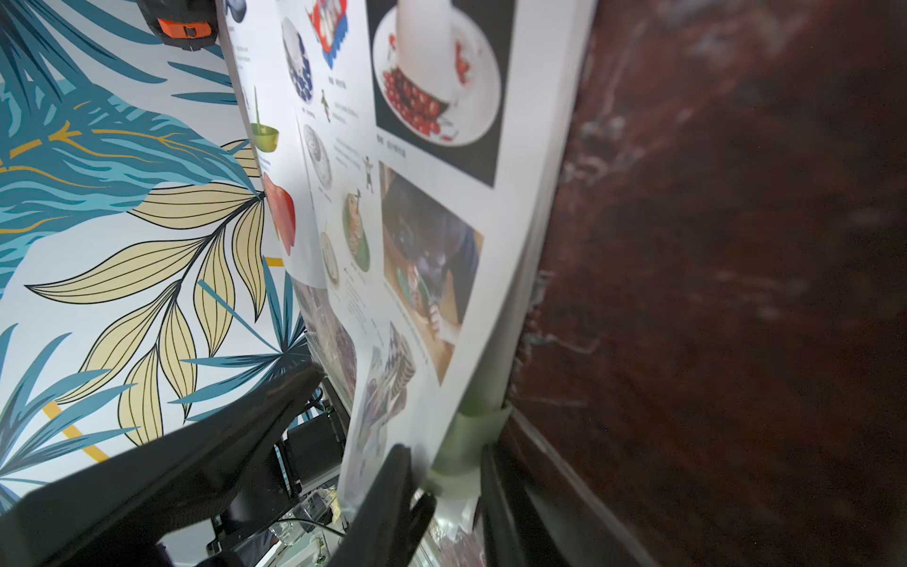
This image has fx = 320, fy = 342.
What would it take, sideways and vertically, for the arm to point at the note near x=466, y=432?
right: 0.5 cm, up: 1.5 cm
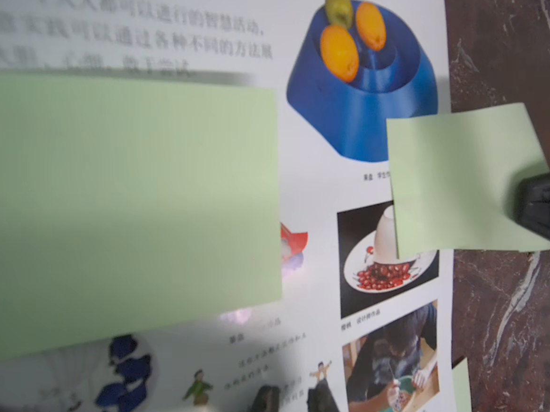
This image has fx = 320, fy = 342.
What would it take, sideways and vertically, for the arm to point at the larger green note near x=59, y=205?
left: 4.6 cm, up: 6.2 cm
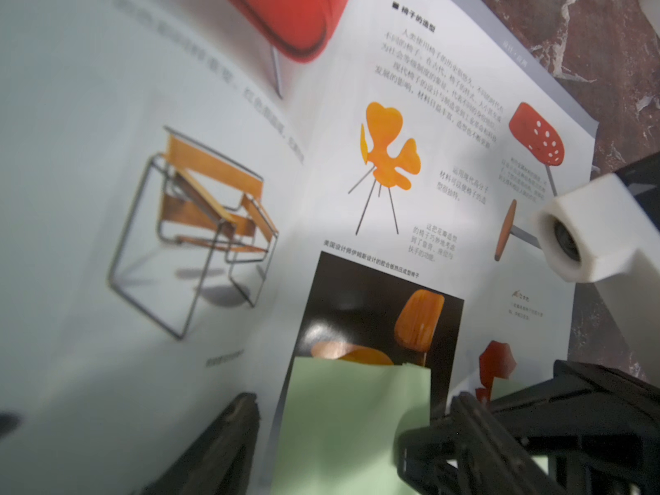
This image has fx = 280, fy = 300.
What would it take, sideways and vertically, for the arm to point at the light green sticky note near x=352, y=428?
left: 0.0 cm, down: 2.1 cm
